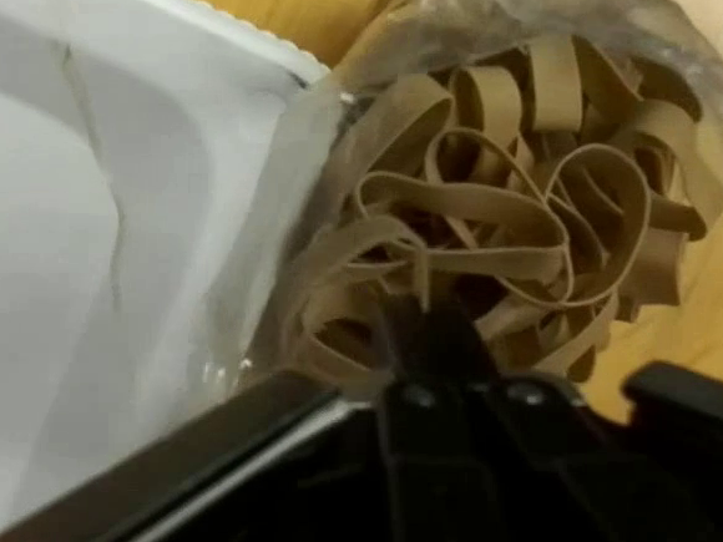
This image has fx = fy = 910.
1. How much is the distance from the surface at [672, 167] to the surface at [521, 418] in cm?
16.9
2. Compute the depth of the surface at [672, 167] in camera coordinates. [cm]
26.9
3. How far from the surface at [353, 207] is the surface at [651, 391] in cm?
12.3
4. camera to the surface at [64, 541] distance pls
[cm]
9.3
5. I want to know how far the surface at [595, 329] is from the camera. [cm]
27.0
